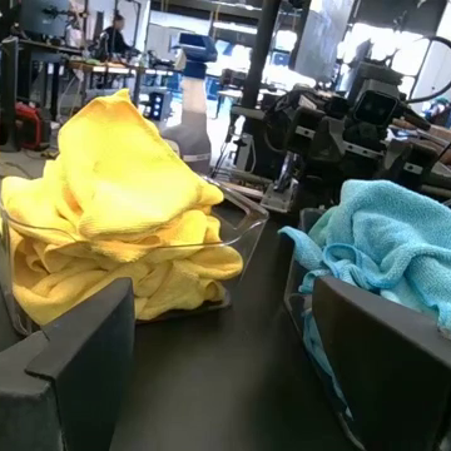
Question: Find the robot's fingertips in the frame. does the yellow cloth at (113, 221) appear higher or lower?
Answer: Higher.

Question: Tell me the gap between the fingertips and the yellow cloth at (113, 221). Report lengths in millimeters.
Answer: 197 mm.

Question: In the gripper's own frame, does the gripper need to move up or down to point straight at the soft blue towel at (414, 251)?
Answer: Down.

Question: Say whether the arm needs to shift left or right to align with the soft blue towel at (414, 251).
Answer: Right.

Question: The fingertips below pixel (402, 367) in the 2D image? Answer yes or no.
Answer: No.

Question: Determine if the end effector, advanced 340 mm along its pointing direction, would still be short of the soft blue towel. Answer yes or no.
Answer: No.

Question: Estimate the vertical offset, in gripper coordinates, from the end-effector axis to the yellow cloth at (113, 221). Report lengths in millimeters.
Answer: Down 40 mm.

